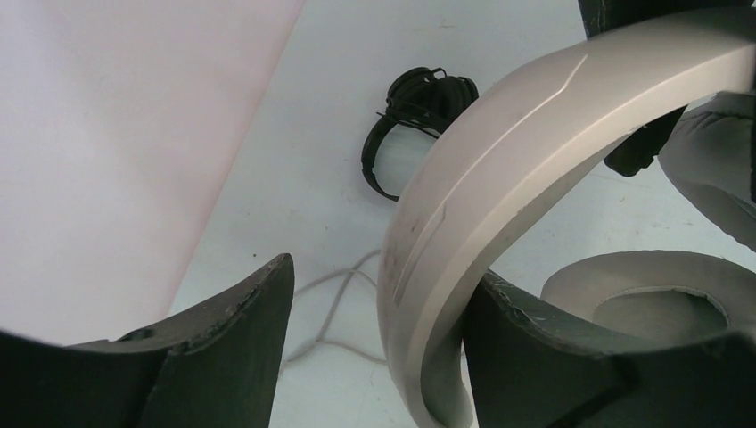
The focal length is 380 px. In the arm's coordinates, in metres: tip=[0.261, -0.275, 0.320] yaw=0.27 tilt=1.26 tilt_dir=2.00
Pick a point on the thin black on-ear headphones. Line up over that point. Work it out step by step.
Thin black on-ear headphones: pixel (429, 100)
Going straight down, the gripper lands at: (509, 317)
Offset right in the picture ≈ -0.057 m
Offset up in the picture ≈ 0.259 m
Picture right, in the arm's axes = (cos(yaw), sin(yaw)) = (cos(0.27), sin(0.27)) = (0.964, 0.267)
Picture up, in the arm's axes = (-sin(yaw), cos(yaw)) = (-0.267, 0.964)
Move = offset right · picture right + offset up · picture up = -0.057 · (0.964, 0.267) + 0.259 · (-0.267, 0.964) = (-0.124, 0.234) m
Goal = tip + move = (0.261, -0.275) + (-0.124, 0.234) = (0.137, -0.041) m
Length of the move = √((-0.124)² + 0.234²) = 0.265 m
Already lined up (within 0.02 m)? 0.265 ≥ 0.02, so no
